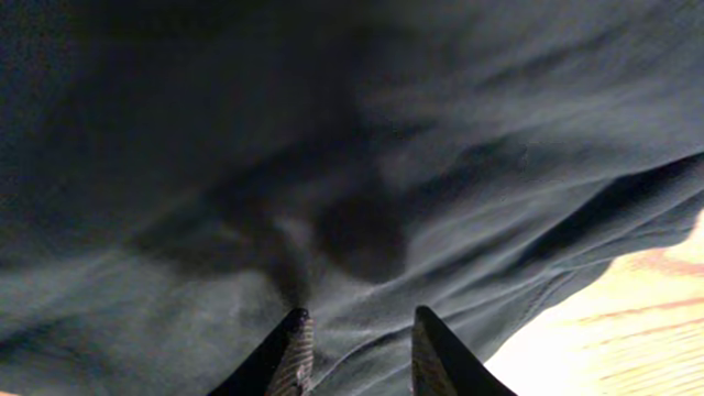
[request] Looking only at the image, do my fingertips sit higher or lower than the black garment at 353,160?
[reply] lower
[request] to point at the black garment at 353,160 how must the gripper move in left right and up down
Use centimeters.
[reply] right: 0.1; up: 3.9
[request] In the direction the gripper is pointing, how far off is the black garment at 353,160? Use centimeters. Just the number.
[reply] 2.1
